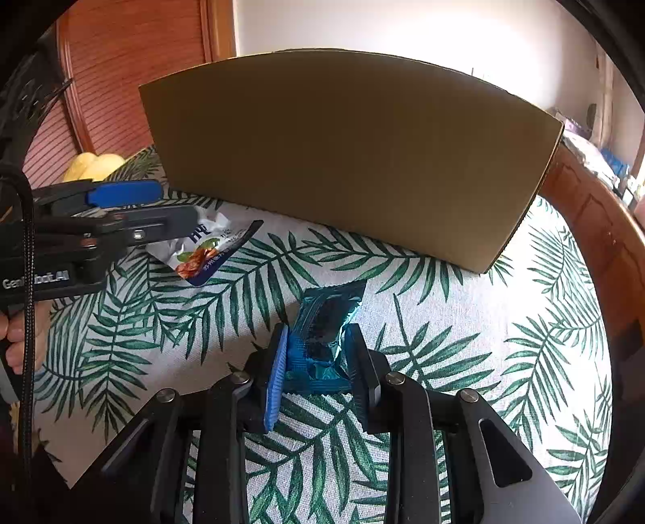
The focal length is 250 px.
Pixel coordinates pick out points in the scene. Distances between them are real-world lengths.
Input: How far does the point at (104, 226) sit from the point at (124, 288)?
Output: roughly 9.7 centimeters
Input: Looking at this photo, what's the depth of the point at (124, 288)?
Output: roughly 14.0 centimeters
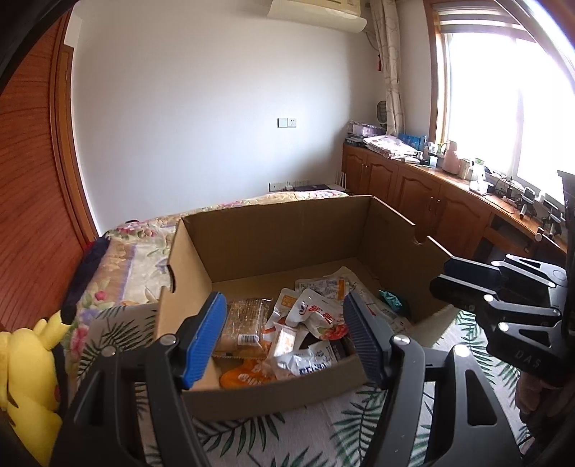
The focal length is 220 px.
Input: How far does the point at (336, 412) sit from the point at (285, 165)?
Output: roughly 195.8 centimeters
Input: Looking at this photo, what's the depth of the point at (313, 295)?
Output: roughly 28.6 centimeters
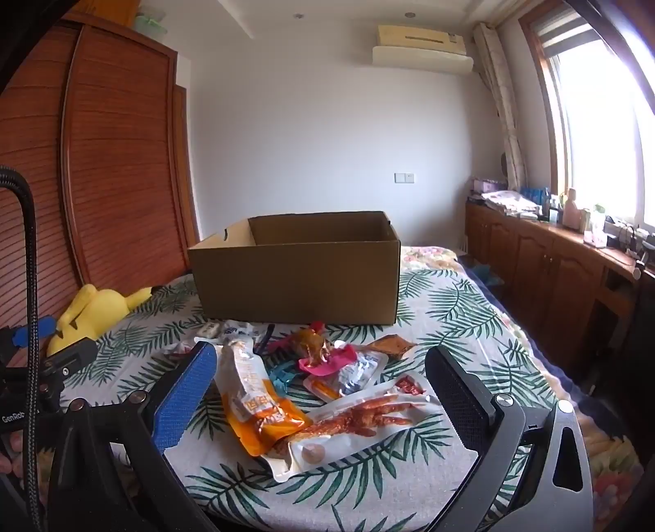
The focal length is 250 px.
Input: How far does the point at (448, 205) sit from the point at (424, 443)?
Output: roughly 218.8 centimeters
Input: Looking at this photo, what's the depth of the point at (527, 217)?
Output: roughly 114.2 centimeters
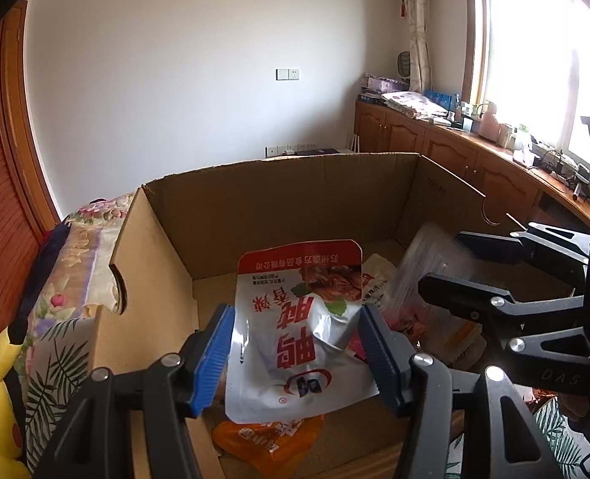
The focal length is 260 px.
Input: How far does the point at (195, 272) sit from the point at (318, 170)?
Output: roughly 16.7 centimeters
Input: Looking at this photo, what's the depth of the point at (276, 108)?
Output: roughly 168.7 centimeters
